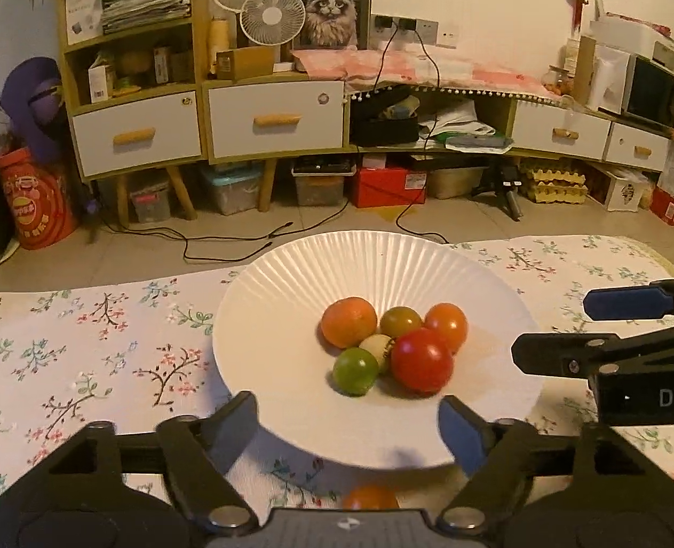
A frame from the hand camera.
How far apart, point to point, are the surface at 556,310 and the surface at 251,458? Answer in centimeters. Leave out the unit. 27.1
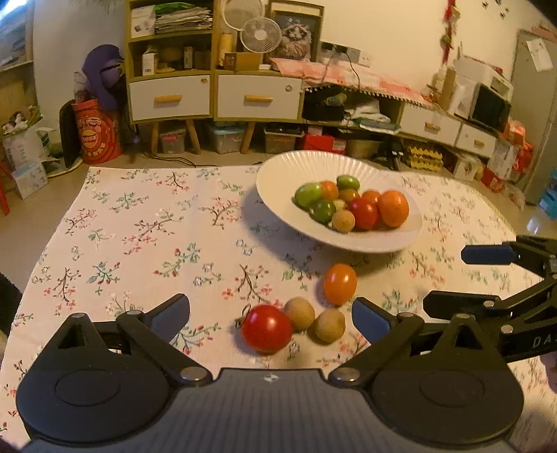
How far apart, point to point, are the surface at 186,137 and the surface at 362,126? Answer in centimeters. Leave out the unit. 82.6
